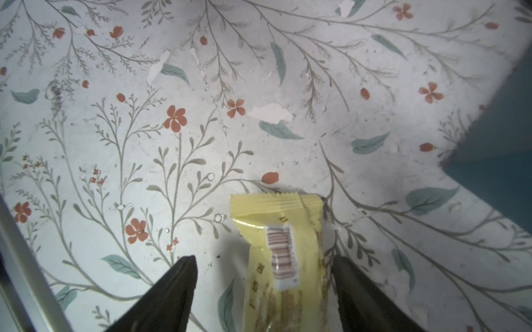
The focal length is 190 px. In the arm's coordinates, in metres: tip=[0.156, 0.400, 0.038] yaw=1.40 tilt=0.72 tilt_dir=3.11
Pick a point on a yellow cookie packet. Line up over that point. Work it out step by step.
Yellow cookie packet: pixel (278, 220)
Going straight down, the gripper lands at: (264, 268)
Error right in the picture ≈ 0.008 m
Error up in the picture ≈ 0.023 m
Picture right, in the arm's axes = (cos(yaw), sin(yaw)) = (cos(1.40), sin(1.40)) = (0.170, 0.985)
Picture up, in the arm's axes = (-sin(yaw), cos(yaw)) = (-0.985, 0.170)
Move = error right · picture right + error up · picture up = 0.008 · (0.170, 0.985) + 0.023 · (-0.985, 0.170) = (-0.021, 0.012) m
Target = tip + move = (0.156, 0.400) + (-0.021, 0.012) = (0.135, 0.412) m
Length of the move = √((-0.021)² + 0.012²) = 0.024 m
Lined up to begin with (within 0.02 m)? 0.024 ≥ 0.02, so no
